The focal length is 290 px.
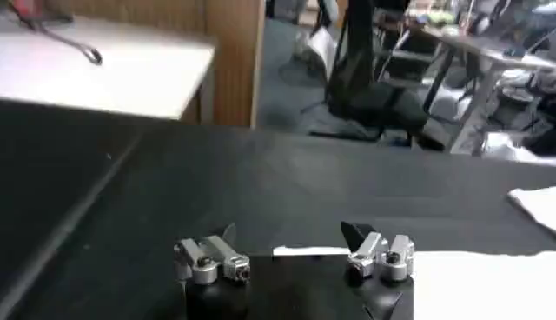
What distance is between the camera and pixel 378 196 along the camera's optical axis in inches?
14.82

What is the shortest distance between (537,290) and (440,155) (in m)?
0.246

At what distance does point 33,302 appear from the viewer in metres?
0.217

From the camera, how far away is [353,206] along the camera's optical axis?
35.5cm

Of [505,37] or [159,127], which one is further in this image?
[505,37]

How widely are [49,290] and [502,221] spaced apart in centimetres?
49.4

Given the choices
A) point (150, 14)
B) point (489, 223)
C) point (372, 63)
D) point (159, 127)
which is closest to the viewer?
point (489, 223)

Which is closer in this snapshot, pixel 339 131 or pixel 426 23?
pixel 426 23

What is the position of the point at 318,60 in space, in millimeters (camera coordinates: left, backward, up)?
(-486, -3287, 1143)

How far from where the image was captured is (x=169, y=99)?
1.786ft

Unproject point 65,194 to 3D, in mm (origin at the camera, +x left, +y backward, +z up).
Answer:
(227, -306, -37)

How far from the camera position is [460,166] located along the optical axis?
46.2 cm

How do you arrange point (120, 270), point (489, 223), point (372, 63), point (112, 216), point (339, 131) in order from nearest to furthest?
1. point (120, 270)
2. point (112, 216)
3. point (489, 223)
4. point (372, 63)
5. point (339, 131)

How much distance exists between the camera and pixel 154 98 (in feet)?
1.765

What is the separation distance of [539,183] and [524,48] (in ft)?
4.737

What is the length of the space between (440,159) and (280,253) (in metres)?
0.342

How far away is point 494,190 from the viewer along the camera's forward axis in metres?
0.420

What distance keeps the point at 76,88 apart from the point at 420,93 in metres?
3.029

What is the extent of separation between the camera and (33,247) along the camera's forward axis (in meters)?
0.253

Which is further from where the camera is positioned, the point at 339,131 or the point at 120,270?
the point at 339,131

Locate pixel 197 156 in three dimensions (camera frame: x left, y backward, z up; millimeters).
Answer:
(108, -394, 4)

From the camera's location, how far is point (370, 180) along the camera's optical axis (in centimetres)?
40.2

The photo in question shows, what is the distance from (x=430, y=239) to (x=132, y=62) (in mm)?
702
